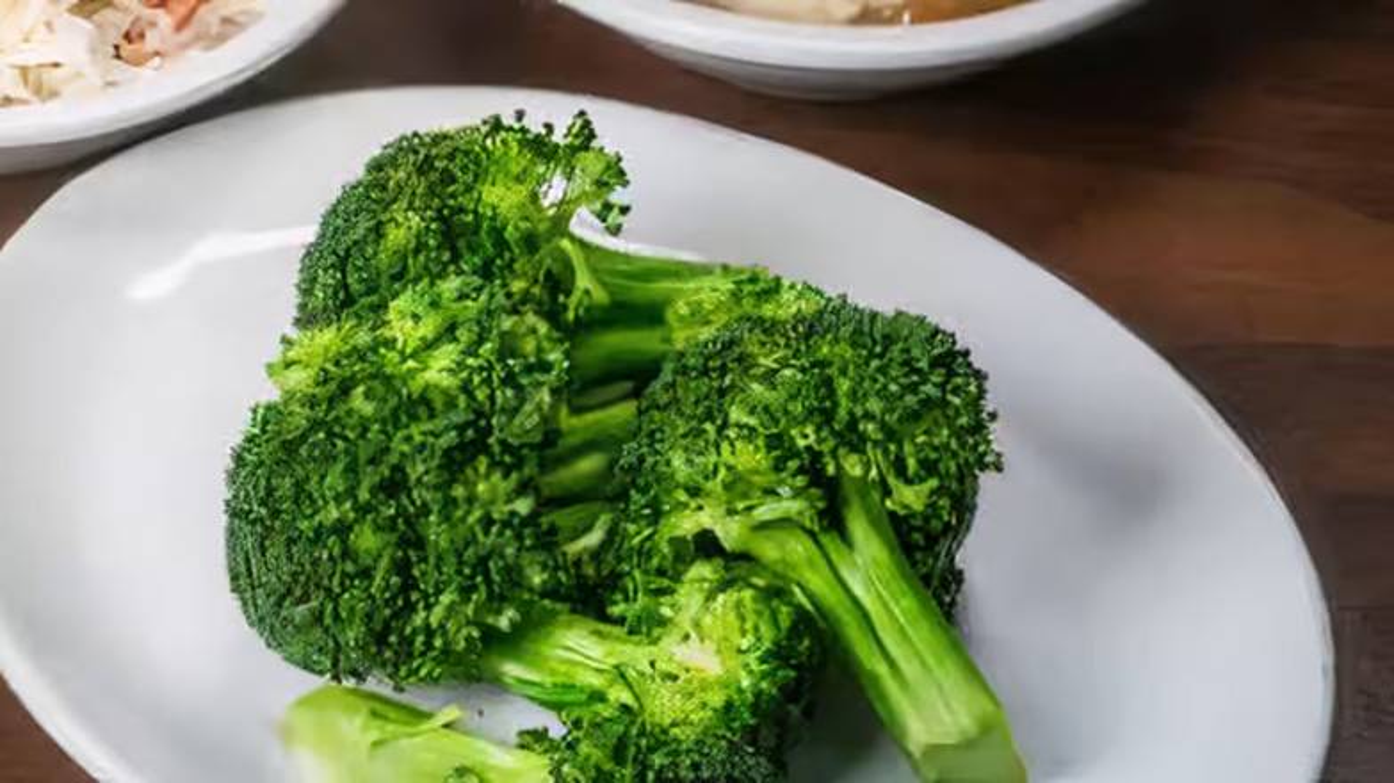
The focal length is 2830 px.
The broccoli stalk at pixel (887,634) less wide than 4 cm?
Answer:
yes
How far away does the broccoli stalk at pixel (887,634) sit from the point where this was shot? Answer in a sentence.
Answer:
Relative to the camera, the broccoli stalk at pixel (887,634) sits at a depth of 47.2 cm.
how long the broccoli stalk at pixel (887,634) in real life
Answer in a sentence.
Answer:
Tip to tip, the broccoli stalk at pixel (887,634) measures about 6.0 cm.
